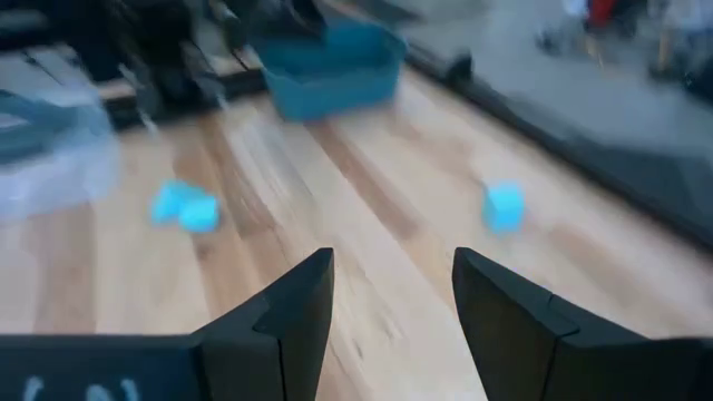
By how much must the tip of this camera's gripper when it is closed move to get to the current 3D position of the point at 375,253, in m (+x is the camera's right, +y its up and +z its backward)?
(0.002, -0.028, -0.231)

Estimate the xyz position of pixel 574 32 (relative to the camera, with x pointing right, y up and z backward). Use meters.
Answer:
(1.739, 1.400, -2.942)

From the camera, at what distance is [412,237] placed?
352 mm

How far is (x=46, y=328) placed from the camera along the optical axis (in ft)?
0.97

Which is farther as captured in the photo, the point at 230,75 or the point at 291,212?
the point at 230,75

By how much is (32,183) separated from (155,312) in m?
0.28

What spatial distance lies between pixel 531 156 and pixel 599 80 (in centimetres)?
248.9

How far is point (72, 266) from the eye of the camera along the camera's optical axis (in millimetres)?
341

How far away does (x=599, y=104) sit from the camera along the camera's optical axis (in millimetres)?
2149

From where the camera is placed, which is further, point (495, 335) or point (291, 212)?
point (291, 212)

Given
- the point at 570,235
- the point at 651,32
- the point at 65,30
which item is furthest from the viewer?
the point at 651,32

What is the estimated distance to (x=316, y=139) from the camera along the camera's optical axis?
482 mm

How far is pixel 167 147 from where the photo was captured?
48.2 cm

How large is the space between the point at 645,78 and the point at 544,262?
2802mm

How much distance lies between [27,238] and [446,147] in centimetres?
47.3

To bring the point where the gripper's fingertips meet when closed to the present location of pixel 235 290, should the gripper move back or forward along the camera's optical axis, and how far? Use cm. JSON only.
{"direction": "forward", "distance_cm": 20.7}

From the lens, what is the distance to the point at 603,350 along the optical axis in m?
0.05

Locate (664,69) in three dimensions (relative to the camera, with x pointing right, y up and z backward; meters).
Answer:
(2.048, 0.908, -2.430)

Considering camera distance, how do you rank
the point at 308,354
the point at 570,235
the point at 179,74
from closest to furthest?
the point at 308,354
the point at 570,235
the point at 179,74

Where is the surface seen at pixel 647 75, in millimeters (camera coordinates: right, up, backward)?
(1904, 857, -2391)

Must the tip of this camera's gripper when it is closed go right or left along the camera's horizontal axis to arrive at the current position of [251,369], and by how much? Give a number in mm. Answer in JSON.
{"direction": "left", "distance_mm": 25}

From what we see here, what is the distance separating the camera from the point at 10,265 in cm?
34.6

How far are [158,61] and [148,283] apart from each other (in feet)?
1.07

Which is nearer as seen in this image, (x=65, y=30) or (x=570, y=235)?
(x=570, y=235)

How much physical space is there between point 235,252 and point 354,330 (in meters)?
0.14

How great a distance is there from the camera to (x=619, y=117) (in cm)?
203.6

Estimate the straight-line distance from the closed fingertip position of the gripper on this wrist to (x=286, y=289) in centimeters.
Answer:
4.2
